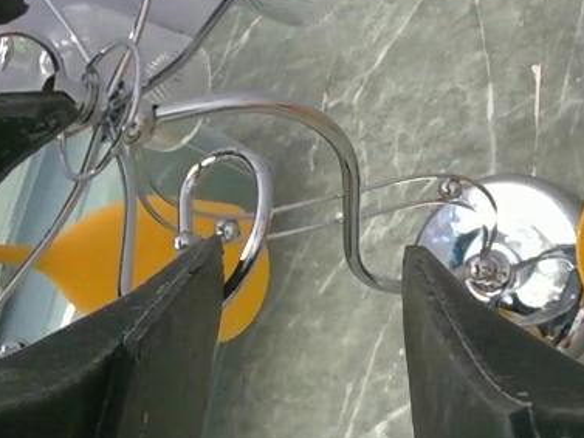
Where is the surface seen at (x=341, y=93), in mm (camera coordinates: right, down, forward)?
(49, -121, 639)

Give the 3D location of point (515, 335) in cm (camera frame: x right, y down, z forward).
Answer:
(3.1, 1.6, 9.2)

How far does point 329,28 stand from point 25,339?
1.314 ft

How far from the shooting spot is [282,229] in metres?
0.637

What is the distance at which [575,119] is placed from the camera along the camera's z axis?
18.15 inches

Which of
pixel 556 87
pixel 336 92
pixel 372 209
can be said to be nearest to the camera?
pixel 556 87

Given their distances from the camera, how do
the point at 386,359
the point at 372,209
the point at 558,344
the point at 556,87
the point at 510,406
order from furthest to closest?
the point at 372,209
the point at 386,359
the point at 556,87
the point at 558,344
the point at 510,406

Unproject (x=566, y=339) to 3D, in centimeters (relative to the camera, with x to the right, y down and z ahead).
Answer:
(17.3, 7.6, 41.7)

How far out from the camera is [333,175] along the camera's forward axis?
0.617 metres

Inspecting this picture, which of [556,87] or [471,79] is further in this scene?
[471,79]

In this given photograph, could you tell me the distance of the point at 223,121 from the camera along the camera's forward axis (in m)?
0.765

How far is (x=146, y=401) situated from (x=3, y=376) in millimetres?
21

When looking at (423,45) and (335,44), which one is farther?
(335,44)

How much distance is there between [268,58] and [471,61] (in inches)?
10.51

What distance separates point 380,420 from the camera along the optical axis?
1.692 ft

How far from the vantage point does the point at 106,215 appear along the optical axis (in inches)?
13.79

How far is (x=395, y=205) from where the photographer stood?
0.557 meters

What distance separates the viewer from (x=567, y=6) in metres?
0.487

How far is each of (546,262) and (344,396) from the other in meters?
0.201

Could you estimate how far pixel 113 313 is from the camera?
0.342ft

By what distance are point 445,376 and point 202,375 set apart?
5.4 centimetres

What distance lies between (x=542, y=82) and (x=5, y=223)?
0.432 meters

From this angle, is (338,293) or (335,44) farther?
(335,44)
